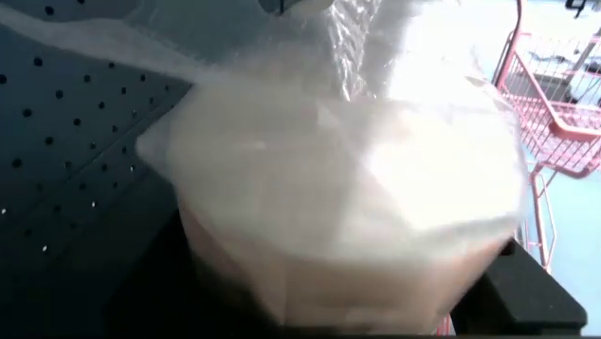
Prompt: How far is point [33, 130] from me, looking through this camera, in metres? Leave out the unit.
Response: 0.217

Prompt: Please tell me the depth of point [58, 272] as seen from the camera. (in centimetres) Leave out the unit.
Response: 24.3

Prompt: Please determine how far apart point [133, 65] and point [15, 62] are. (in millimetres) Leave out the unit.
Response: 93

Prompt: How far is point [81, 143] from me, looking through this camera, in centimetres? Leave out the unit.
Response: 25.2

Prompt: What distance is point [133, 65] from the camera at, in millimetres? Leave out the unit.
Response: 285

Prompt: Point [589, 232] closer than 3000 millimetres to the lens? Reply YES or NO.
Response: YES.

